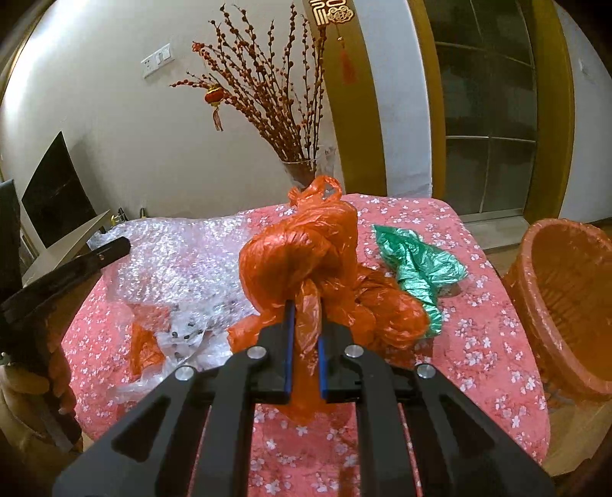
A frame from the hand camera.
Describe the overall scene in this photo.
A black gripper holds a crumpled orange plastic bag over a table covered with a pink floral cloth. Clear bubble wrap and a green plastic bag also lie on the table, with a vase of budded branches behind them. An orange basket stands to the right, and another gripper-like device is partly visible at the left.
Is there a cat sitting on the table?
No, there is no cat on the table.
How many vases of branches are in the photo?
One vase
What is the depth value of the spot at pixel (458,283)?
roughly 201 millimetres
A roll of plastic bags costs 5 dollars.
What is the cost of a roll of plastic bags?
A roll of plastic bags costs 5 dollars.
